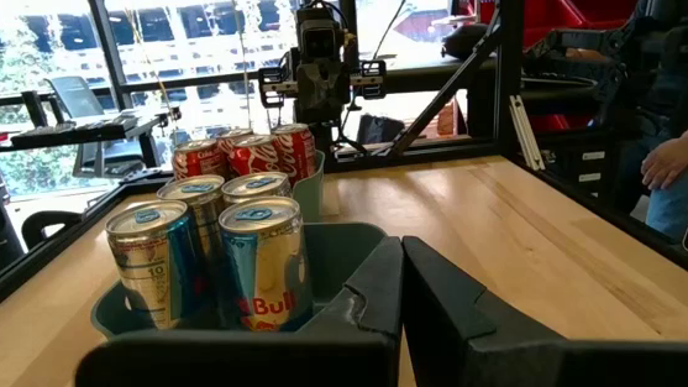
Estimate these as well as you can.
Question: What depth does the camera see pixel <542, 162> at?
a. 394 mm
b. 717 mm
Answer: b

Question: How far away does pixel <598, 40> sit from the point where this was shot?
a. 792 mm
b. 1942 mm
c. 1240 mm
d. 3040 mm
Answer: a

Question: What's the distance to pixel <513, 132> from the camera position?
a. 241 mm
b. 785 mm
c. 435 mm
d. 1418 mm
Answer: b

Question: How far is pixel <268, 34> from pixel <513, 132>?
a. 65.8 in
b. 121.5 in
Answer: b

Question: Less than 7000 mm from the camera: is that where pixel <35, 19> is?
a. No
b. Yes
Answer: b

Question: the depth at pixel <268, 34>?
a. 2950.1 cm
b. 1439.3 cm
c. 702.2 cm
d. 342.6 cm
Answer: d

